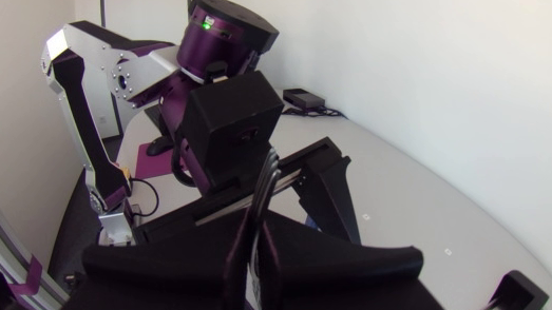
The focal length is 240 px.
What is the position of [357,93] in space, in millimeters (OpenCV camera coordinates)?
(364, -270, 1000)

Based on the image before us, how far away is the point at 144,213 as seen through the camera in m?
0.52

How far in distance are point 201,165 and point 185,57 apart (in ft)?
0.28

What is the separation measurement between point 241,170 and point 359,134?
89.5 centimetres

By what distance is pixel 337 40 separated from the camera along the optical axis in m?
1.02

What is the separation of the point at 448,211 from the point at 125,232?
2.630ft

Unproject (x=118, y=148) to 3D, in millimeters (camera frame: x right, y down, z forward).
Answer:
(-1733, -68, 2249)

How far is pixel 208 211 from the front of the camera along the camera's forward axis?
0.14 meters

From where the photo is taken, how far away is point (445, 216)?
52.1 cm

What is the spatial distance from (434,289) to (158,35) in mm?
2845

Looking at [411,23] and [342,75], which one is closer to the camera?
[411,23]

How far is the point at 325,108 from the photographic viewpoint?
1.15m

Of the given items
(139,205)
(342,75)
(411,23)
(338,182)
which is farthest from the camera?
(342,75)

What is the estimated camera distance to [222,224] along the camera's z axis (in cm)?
7.3

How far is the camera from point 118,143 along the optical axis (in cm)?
232.2

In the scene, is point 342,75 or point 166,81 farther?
point 342,75

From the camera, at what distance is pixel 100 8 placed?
1.67m

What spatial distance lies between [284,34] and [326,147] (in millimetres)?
1476

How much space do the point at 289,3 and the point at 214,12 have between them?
1.43 meters

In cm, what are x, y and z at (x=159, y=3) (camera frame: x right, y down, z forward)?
(-120.7, -162.4, 196.7)

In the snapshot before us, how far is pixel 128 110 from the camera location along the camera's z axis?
7.924ft

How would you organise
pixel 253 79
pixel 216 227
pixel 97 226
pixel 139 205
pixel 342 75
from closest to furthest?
pixel 216 227 → pixel 253 79 → pixel 139 205 → pixel 342 75 → pixel 97 226
